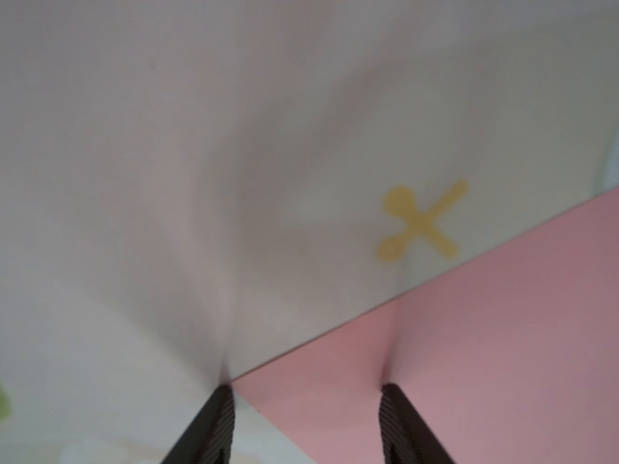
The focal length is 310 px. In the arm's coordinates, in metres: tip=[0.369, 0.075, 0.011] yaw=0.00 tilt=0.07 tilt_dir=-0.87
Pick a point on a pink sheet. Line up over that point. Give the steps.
Pink sheet: pixel (575, 358)
Going straight down, the gripper lands at: (311, 394)
Offset right in the image: about 0.082 m
Offset up in the image: about 0.010 m
Image right, in the arm's axes = (cos(yaw), sin(yaw)) = (cos(0.00), sin(0.00)) = (1.000, 0.000)
Image up, in the arm's axes = (-sin(yaw), cos(yaw)) = (0.000, 1.000)
Move = offset right * image right + offset up * image up = 0.082 * (1.000, 0.000) + 0.010 * (0.000, 1.000) = (0.082, 0.010) m
Goal = tip + move = (0.369, 0.075) + (0.082, 0.010) = (0.451, 0.085) m
Distance to move = sqrt(0.082^2 + 0.010^2) = 0.083 m
Lined up to begin with (within 0.02 m)? 0.083 >= 0.02, so no
